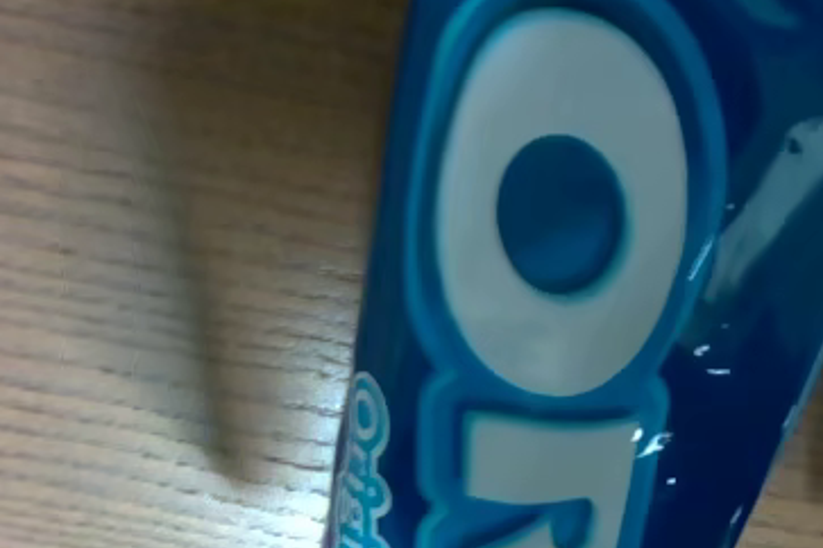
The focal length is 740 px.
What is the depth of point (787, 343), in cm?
6.4
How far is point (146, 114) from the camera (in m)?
0.091
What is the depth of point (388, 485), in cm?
6.9
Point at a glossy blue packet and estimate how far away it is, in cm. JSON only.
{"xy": [563, 275], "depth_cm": 6.0}
